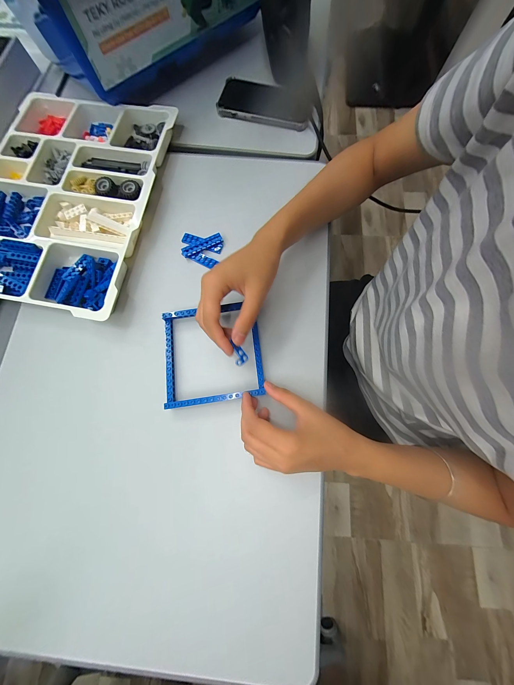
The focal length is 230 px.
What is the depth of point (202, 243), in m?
0.351
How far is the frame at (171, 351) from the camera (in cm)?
30.7
